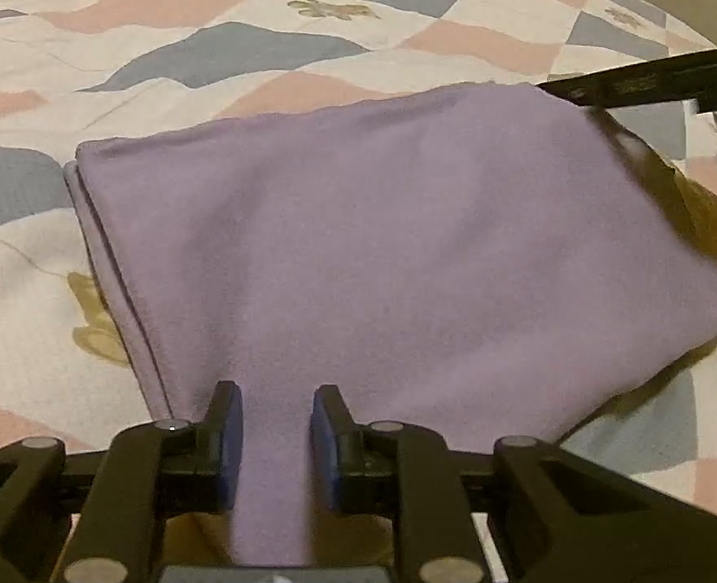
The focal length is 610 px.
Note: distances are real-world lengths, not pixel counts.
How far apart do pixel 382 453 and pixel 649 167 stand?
0.244m

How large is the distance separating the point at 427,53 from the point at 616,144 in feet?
0.678

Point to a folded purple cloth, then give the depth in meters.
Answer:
(409, 239), 0.195 meters

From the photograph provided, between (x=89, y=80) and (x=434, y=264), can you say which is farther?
(x=89, y=80)

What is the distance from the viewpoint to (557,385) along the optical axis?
0.171m

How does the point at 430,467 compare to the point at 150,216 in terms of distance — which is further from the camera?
the point at 150,216

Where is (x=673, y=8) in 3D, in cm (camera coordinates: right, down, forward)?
(106.6, -88.4, 161.9)

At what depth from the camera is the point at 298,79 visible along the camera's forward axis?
1.033 feet

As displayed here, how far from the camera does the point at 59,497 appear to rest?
0.081m

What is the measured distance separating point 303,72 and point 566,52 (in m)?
0.322

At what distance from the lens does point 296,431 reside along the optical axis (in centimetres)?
14.4

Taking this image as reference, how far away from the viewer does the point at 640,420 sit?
181 millimetres

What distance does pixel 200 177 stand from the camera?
7.75 inches

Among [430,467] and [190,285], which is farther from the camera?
[190,285]

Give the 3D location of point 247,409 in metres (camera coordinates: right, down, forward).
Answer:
(-0.027, 0.029, 0.146)

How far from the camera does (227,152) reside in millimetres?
212

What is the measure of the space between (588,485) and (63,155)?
22.5 cm

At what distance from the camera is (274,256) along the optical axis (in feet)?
0.590
